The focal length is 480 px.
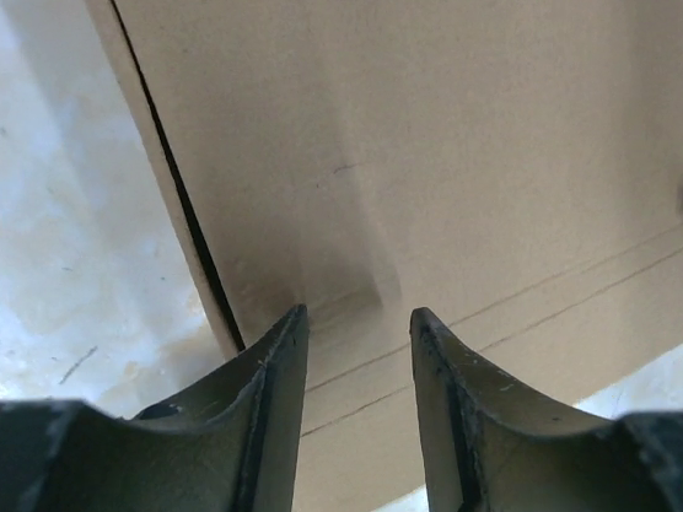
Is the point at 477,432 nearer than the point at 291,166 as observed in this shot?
Yes

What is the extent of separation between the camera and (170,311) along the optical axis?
199 millimetres

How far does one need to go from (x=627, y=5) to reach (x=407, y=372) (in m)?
0.155

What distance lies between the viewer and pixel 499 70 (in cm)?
15.6

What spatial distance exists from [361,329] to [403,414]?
42 mm

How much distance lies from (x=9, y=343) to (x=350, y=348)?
128mm

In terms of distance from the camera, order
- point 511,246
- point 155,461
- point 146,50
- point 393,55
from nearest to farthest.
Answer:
point 155,461
point 146,50
point 393,55
point 511,246

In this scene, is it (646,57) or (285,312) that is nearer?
(285,312)

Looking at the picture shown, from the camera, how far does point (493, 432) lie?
0.059 metres

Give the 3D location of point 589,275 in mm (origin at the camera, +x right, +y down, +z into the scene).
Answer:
(102, 8, 193)

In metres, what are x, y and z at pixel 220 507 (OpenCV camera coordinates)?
(-0.016, 0.033, 0.063)

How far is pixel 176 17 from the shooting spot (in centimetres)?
12.1

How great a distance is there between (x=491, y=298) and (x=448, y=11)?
0.326 feet

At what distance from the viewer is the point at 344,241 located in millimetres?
151

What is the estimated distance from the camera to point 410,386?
175mm

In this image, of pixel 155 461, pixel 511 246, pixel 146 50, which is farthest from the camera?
pixel 511 246

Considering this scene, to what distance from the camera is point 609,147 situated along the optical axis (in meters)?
0.180

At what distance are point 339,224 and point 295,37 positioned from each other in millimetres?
54

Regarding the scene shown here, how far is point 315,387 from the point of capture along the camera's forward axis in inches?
6.32

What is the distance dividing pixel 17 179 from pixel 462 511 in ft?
0.572

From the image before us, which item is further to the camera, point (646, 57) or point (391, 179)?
point (646, 57)

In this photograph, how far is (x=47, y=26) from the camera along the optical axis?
16.0 centimetres

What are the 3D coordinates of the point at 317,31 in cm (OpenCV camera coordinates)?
(-0.7, -6.2, 13.3)
